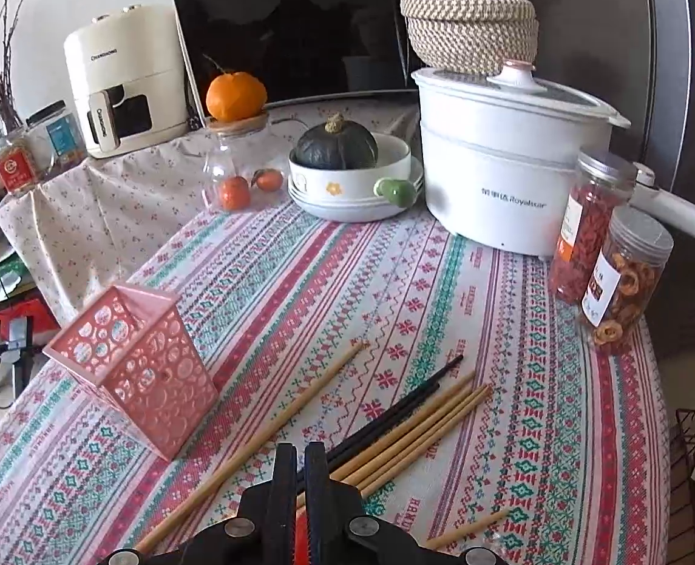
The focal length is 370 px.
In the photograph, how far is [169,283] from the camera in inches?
15.32

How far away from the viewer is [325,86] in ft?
1.836

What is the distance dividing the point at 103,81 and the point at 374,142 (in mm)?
499

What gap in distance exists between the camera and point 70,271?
2.076 ft

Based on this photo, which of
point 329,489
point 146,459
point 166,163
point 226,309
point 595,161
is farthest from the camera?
point 166,163

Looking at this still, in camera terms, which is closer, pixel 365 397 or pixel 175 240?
pixel 365 397

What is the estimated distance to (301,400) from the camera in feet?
0.845

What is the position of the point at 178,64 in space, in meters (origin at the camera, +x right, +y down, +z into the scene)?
(-0.291, -0.428, 0.565)

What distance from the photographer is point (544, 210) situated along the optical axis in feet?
1.081

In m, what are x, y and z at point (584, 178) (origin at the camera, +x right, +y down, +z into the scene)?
(0.204, -0.099, 0.268)

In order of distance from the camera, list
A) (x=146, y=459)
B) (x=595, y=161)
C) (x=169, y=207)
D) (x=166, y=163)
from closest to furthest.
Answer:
(x=146, y=459) < (x=595, y=161) < (x=166, y=163) < (x=169, y=207)

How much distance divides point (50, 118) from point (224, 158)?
0.459 meters

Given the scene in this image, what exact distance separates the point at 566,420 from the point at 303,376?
0.207 m

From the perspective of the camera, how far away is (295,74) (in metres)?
0.537

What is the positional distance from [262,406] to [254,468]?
0.166 feet

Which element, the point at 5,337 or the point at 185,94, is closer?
the point at 185,94

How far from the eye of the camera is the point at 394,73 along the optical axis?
559 millimetres

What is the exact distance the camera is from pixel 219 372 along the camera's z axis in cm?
28.7

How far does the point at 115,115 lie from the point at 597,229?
2.389 feet

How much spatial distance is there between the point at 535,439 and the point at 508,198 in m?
0.222

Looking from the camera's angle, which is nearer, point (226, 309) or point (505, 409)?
point (505, 409)

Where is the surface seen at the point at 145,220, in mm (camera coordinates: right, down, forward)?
(-395, -141, 668)

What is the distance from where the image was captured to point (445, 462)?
8.49 inches
